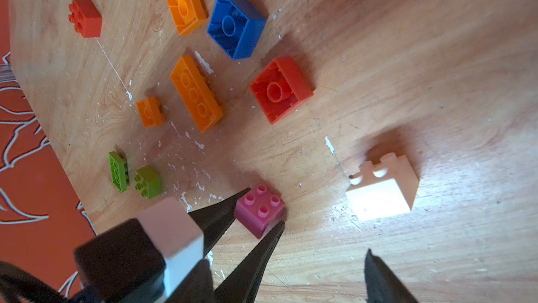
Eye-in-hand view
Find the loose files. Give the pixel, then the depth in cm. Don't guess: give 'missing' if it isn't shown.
missing
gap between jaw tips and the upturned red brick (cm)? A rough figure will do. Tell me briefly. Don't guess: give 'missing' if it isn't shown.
10 centimeters.
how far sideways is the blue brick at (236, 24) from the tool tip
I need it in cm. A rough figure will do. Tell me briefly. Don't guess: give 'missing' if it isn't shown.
4 centimeters to the left or so.
